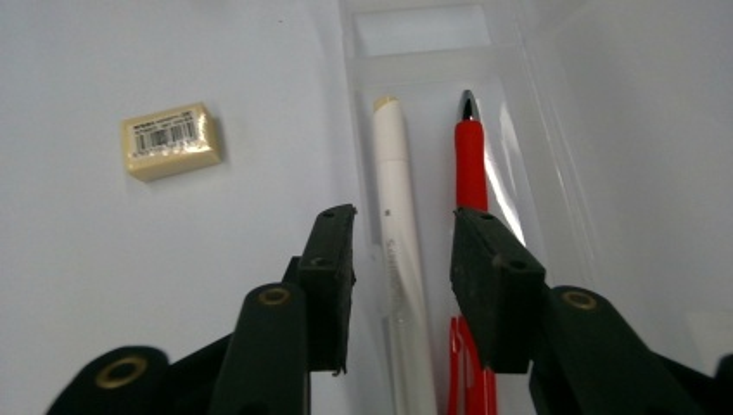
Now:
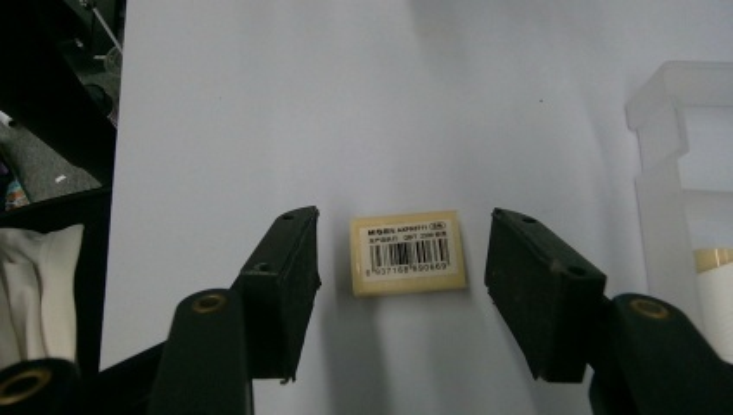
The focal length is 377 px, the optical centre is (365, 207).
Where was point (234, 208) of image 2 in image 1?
[35, 137]
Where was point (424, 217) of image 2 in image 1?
[177, 110]
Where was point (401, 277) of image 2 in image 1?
[161, 154]
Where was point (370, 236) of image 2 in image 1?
[136, 129]
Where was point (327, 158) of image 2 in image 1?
[113, 87]
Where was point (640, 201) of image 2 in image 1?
[348, 80]
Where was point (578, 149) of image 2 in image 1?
[307, 52]
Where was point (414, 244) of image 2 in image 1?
[169, 130]
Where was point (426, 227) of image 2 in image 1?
[177, 116]
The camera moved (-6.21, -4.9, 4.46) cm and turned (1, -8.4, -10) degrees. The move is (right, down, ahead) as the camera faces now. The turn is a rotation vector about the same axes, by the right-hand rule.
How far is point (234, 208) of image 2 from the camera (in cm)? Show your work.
Match in image 1: (35, 137)
Lens distortion: small
Without the rotation = (35, 137) rotated by (-1, 8.4, 10) degrees = (137, 105)
Shift in y = 105 - 208 = -103 px
Pixels from centre = 105 - 207 = -102 px
Depth = (focal length × move down - pixels from centre × move ahead) / shift = (377 × (-4.9) - (-102) × 4.46) / (-103) = (-1847.3 - (-454.92)) / (-103) = -1392.38 / (-103) = 13.5 cm
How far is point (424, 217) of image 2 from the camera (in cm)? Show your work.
Match in image 1: (177, 110)
Lens distortion: small
Without the rotation = (177, 110) rotated by (-1, 8.4, 10) degrees = (260, 97)
Shift in x = 260 - 424 = -164 px
Pixels from centre = 260 - 365 = -105 px
Depth = (focal length × move right - pixels from centre × move ahead) / shift = (377 × (-6.21) - (-105) × 4.46) / (-164) = (-2341.17 - (-468.3)) / (-164) = -1872.87 / (-164) = 11.4 cm
